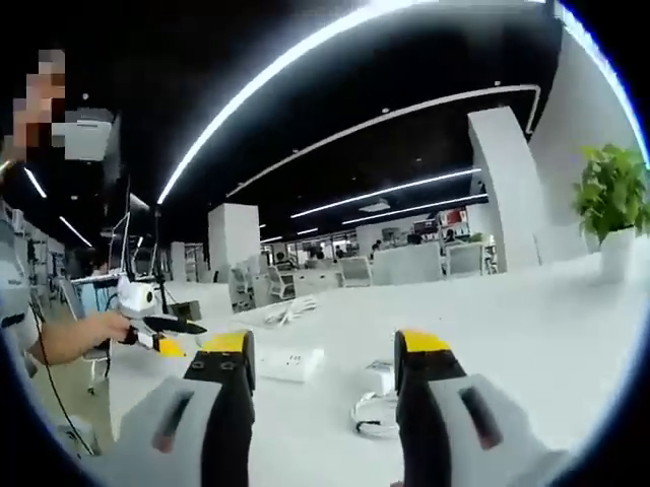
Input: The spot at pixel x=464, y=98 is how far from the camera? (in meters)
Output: 1.831 meters
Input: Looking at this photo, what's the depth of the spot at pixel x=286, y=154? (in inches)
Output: 129.0 inches
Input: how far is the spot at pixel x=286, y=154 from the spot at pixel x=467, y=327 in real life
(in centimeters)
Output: 347.0 centimeters
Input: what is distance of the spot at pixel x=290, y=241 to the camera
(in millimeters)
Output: 4954 millimeters
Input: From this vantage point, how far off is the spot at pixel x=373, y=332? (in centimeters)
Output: 45.4 centimeters
